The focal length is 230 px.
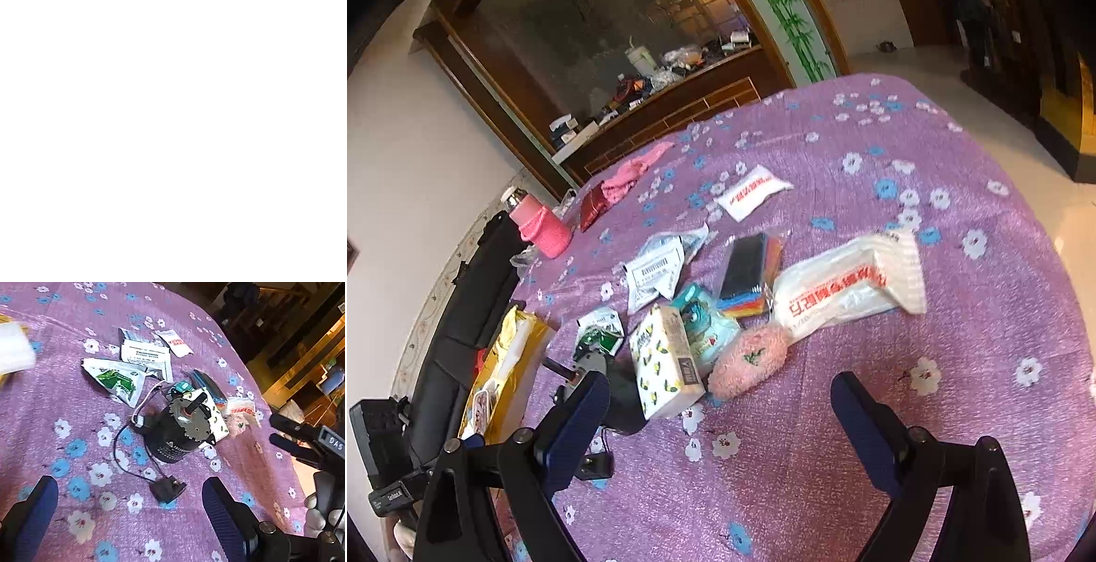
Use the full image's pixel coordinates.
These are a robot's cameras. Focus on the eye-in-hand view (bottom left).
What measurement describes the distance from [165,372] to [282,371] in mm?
2067

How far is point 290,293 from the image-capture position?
9.327ft

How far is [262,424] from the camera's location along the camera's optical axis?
0.50 metres

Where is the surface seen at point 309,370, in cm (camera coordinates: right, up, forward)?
(138.4, 48.0, 199.5)

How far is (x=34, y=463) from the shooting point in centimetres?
16.8

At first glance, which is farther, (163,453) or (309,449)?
(309,449)

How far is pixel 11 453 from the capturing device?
15.8 cm

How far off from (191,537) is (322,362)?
92.58 inches

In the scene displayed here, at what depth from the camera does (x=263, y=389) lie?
219.8 centimetres

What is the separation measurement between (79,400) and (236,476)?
24.0 cm

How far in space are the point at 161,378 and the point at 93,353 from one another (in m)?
0.11

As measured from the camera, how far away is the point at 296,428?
246 mm

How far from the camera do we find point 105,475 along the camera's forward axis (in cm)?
20.7

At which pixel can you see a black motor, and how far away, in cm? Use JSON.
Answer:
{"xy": [177, 435], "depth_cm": 23.6}

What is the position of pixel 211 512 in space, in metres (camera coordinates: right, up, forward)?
(0.020, -0.042, 0.104)

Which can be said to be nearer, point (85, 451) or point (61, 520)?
point (61, 520)

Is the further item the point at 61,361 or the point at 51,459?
the point at 61,361

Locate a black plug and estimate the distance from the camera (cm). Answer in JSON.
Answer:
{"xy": [168, 488], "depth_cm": 22.8}

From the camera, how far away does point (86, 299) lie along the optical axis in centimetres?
37.8
